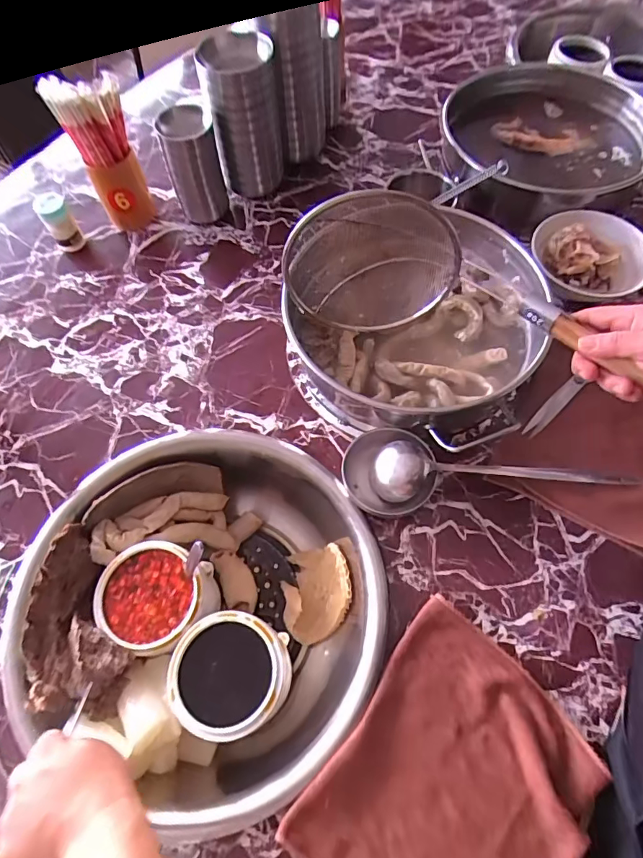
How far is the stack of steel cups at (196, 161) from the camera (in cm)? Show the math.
Endpoints: (177, 101), (208, 225)
Real size ≈ 20.8 cm
Size in pixels = sqrt((208 - 177)^2 + (225 - 101)^2) = 128 px
Focal length ≈ 470 px
Depth = focal length * real size / size in pixels = 470 * 20.8 / 128 = 76.4 cm
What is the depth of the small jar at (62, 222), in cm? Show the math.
Endpoints: (43, 193), (73, 252)
Real size ≈ 11.1 cm
Size in pixels = sqrt((73 - 43)^2 + (252 - 193)^2) = 66 px
Depth = focal length * real size / size in pixels = 470 * 11.1 / 66 = 79.0 cm
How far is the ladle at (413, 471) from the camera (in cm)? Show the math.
Endpoints: (343, 484), (639, 484)
Real size ≈ 37.0 cm
Size in pixels = 639 - 343 = 296 px
Depth = focal length * real size / size in pixels = 470 * 37.0 / 296 = 58.8 cm
